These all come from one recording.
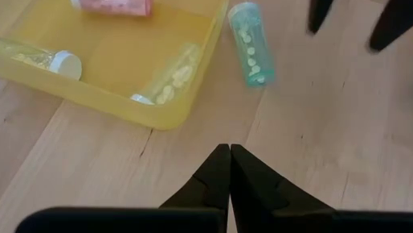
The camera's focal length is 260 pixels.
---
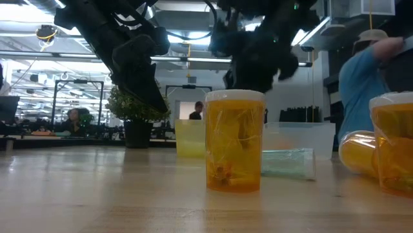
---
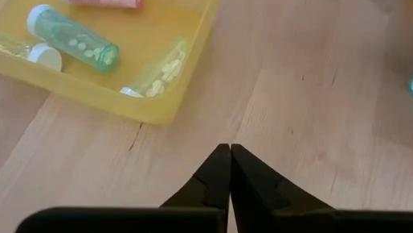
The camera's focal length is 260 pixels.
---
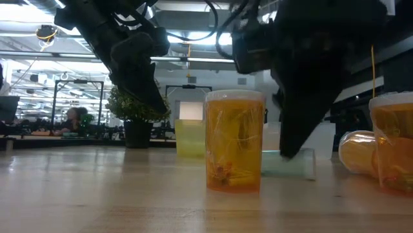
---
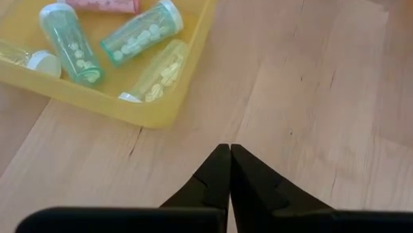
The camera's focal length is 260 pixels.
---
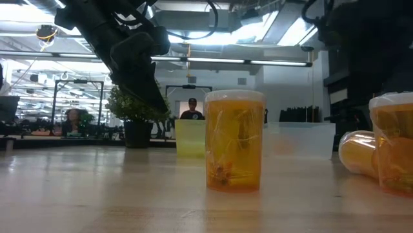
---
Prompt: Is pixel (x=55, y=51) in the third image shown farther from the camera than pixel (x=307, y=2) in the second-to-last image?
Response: no

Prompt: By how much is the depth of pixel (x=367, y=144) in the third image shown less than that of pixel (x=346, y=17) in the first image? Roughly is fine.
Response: 41 mm

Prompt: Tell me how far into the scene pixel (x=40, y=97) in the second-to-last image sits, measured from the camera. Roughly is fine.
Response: 199 mm

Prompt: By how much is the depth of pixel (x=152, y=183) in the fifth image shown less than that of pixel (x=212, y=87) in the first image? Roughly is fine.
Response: 29 mm

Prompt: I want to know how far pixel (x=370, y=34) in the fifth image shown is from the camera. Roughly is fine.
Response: 234 mm

